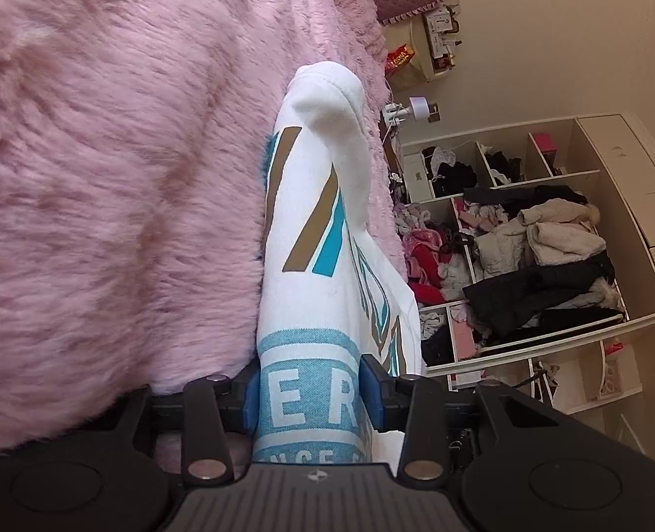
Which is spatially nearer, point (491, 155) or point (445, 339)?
point (445, 339)

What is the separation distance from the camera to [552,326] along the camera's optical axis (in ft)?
5.869

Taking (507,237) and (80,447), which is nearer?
(80,447)

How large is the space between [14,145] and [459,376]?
7.008ft

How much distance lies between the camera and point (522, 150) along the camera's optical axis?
103.75 inches

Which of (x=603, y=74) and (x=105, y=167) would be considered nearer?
(x=105, y=167)

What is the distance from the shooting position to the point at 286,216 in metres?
0.129

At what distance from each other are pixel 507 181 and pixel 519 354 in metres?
1.339

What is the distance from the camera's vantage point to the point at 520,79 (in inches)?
81.66

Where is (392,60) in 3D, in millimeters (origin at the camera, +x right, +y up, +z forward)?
(318, 989, 1567)

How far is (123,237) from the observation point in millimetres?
65

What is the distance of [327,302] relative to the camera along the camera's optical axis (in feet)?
0.382

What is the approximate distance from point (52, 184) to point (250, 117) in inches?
4.01

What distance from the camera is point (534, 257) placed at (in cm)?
201.8

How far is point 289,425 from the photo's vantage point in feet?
0.311

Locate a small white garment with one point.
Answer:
(314,222)

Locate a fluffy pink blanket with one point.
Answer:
[82, 167]

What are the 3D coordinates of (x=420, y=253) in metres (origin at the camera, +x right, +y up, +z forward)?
(0.586, 0.082, 2.290)

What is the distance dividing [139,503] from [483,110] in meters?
2.835
